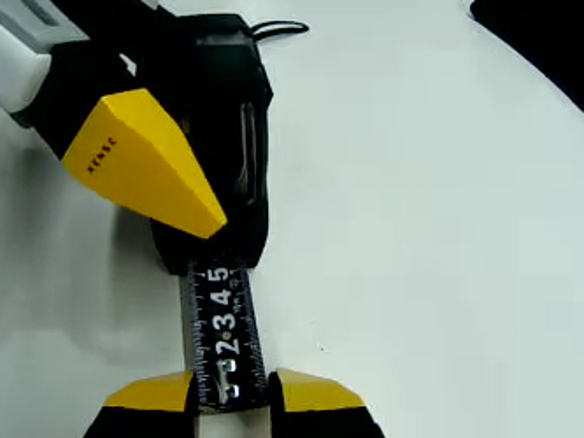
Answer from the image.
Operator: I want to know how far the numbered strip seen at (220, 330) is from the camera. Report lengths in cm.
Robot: 12.0cm.
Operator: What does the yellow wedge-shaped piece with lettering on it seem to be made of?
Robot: Plastic
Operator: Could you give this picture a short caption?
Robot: Robot gripper pulling out a tape measure
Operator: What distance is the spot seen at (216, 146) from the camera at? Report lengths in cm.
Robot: 11.9cm.
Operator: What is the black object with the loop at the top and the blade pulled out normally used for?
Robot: Measuring lengths
